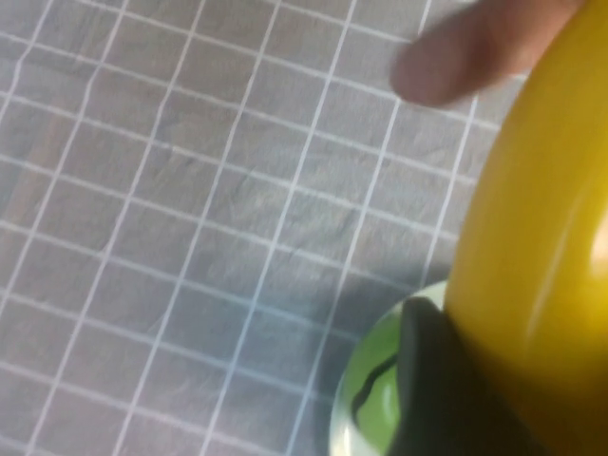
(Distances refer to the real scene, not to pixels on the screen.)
The straight-line distance between the point at (242, 204) and the point at (198, 116) is 6.9 centimeters.
The photo places the point at (351, 210) at a depth of 37.5 centimeters.
From where the picture was taken, the point at (341, 163) is about 38.4 centimeters away.
Out of the point at (163, 431) and the point at (198, 116), closest to the camera is the point at (163, 431).
The point at (409, 180) sits 38.6 centimeters from the camera.
